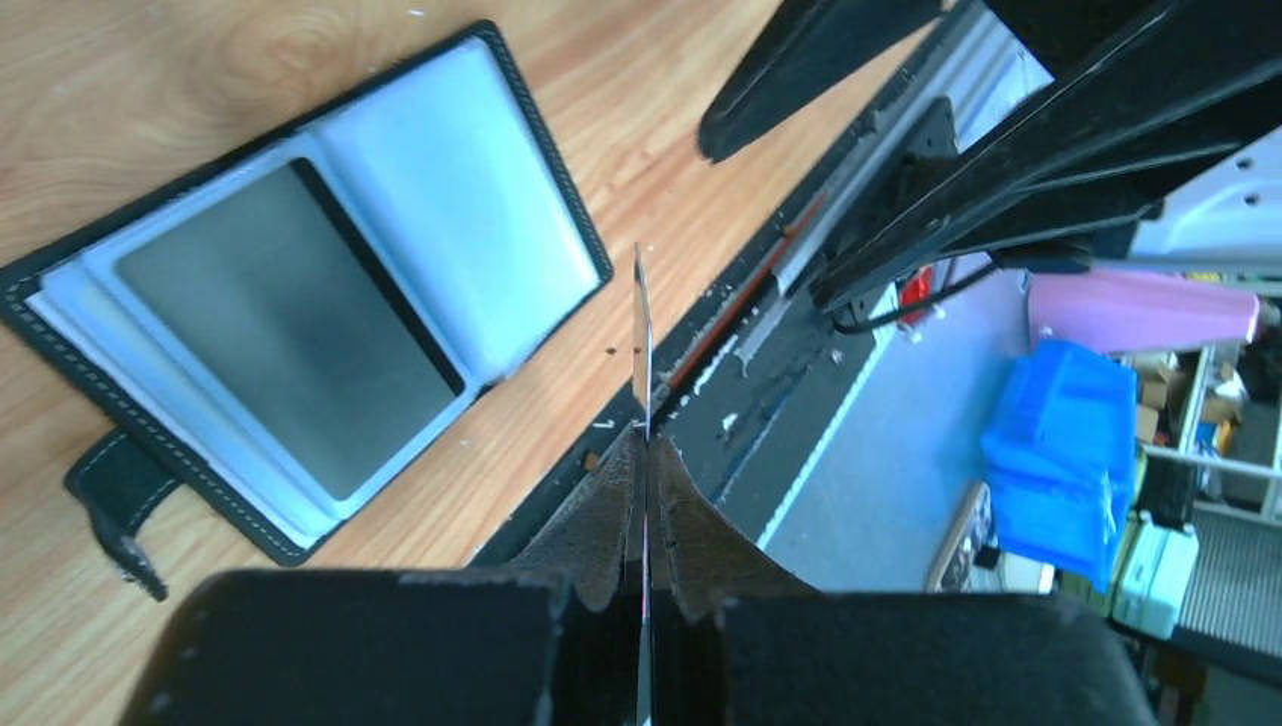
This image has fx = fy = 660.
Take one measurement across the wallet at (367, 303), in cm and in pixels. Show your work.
Physical size ≈ 16.3 cm
Endpoints: (94, 445), (576, 195)
Apparent size = sqrt((576 - 94)^2 + (445 - 195)^2) = 543 px
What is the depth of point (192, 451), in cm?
16.9
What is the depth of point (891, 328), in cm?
48.6
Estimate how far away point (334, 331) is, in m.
0.186
